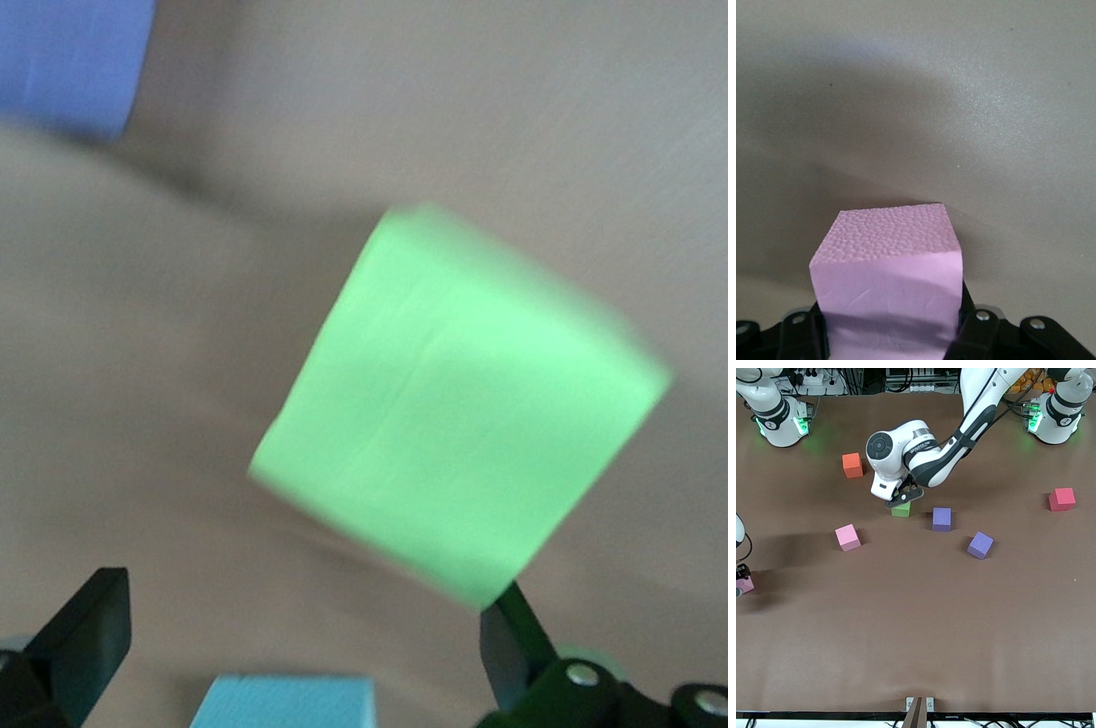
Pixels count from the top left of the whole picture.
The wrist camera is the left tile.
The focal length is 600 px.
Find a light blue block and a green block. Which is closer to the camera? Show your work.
Light blue block: at (285, 711), depth ≈ 20.2 cm
Green block: at (463, 418), depth ≈ 11.3 cm
Comparison: 11.3 < 20.2
Closer: green block
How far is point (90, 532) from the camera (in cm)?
21.6
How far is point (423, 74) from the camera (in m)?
0.15
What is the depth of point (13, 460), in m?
0.21
